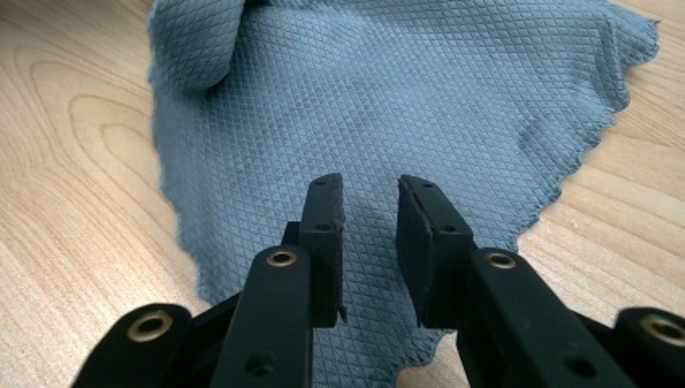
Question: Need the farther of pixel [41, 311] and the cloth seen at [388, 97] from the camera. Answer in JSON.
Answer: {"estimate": "cloth seen at [388, 97]"}

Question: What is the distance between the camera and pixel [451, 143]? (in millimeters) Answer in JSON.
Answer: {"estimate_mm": 129}

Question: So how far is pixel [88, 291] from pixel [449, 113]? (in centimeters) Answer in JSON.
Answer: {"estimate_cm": 13.5}

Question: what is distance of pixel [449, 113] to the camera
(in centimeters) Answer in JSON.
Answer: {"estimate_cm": 13.5}

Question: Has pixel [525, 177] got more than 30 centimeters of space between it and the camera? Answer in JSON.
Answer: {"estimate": false}

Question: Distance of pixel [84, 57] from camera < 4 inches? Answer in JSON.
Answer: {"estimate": false}

